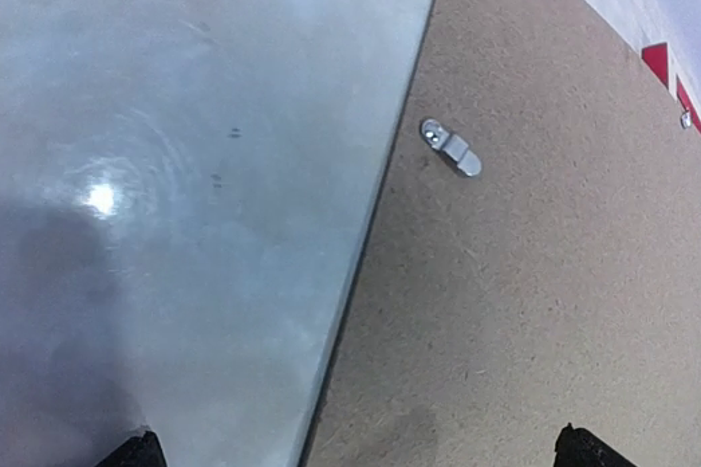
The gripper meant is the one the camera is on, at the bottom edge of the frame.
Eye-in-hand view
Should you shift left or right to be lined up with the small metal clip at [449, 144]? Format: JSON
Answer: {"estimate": "right"}
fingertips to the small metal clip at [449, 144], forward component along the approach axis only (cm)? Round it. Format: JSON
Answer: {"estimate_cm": 8}
